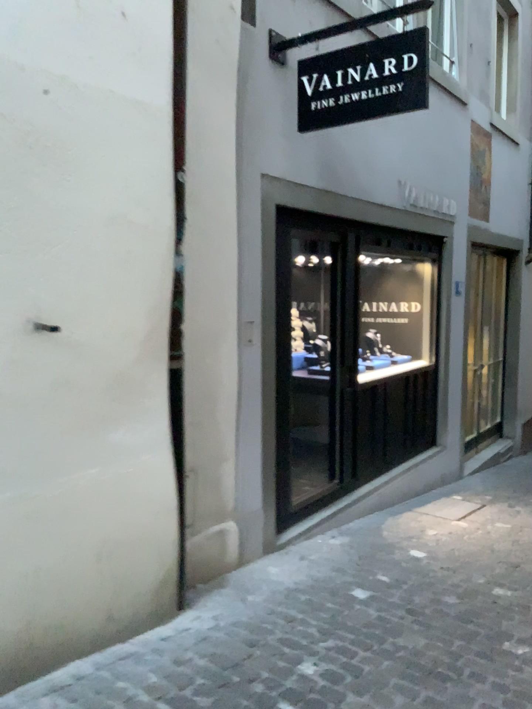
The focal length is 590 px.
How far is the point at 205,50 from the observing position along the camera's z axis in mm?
2840

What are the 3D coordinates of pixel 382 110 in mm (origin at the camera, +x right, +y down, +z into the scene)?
(609, -1223, 3072)

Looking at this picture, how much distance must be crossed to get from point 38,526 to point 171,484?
67cm

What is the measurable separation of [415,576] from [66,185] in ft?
9.26

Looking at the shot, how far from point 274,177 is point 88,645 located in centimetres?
258

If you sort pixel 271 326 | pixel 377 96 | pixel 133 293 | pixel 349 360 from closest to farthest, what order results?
pixel 133 293, pixel 377 96, pixel 271 326, pixel 349 360

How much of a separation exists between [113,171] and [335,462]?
296 centimetres

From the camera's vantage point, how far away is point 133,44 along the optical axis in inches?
87.6

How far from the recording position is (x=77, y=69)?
202 cm

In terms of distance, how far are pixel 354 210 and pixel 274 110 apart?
42.0 inches

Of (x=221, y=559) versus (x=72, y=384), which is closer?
(x=72, y=384)

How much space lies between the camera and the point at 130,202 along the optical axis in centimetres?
225

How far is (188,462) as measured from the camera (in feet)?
9.90

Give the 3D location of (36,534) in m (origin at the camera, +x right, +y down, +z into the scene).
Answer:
(-0.79, 0.65, 2.04)

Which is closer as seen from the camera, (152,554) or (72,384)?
(72,384)

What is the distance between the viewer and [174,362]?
2.63 m

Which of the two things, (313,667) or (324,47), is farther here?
(324,47)

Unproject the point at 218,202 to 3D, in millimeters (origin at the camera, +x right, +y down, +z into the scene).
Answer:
(-237, -744, 3049)

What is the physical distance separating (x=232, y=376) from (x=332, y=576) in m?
1.25

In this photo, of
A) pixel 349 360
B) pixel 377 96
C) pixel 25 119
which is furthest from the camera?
pixel 349 360

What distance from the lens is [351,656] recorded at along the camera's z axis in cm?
247

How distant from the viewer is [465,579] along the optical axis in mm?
3477

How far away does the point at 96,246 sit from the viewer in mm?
2143
